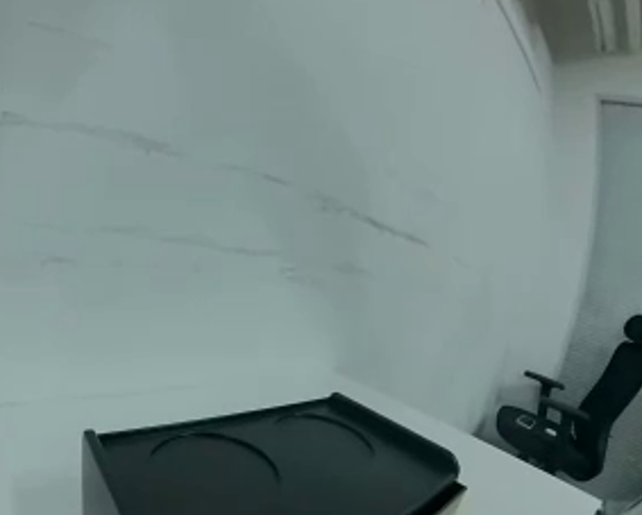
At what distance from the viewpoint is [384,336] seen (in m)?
0.794

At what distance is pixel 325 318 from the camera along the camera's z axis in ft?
2.032

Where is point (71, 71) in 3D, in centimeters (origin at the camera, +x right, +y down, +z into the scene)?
(-22.7, -20.4, 28.3)

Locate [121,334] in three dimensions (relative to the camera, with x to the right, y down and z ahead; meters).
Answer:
(-0.224, 0.079, 0.338)

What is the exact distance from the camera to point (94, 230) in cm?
31.2

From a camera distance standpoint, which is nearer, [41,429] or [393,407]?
[41,429]

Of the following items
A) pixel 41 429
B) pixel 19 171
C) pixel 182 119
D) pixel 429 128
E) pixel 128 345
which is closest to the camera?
pixel 41 429

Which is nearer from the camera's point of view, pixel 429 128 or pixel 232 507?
pixel 232 507

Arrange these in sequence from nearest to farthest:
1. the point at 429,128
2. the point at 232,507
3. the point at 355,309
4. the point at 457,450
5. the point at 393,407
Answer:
the point at 232,507
the point at 457,450
the point at 393,407
the point at 355,309
the point at 429,128

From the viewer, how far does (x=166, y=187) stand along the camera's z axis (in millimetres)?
372

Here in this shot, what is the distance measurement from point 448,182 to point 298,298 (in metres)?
0.584

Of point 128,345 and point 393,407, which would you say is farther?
point 393,407

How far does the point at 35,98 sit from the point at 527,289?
2.366m

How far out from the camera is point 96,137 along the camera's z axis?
12.12 inches

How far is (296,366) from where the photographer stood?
575mm

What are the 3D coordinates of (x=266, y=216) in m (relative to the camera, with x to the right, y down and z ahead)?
(-0.074, -0.058, 0.489)

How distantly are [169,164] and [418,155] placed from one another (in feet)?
1.912

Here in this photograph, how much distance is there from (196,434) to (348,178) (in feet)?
1.667

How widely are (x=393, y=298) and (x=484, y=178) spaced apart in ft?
2.040

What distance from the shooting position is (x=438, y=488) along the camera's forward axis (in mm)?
198

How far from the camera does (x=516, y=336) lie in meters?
2.105

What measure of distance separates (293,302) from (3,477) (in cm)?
45.5

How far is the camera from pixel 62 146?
0.282 m
